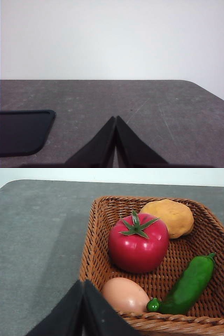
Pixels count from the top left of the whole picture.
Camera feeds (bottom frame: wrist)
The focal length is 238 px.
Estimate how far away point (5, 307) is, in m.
0.288
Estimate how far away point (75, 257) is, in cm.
38.1
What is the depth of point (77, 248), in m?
0.404
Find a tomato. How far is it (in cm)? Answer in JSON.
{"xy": [139, 244], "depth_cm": 29.9}
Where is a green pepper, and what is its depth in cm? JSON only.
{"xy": [187, 283], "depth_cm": 27.2}
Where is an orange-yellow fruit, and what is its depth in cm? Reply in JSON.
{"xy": [170, 217], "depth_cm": 37.7}
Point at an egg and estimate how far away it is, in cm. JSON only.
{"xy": [125, 295], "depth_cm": 24.4}
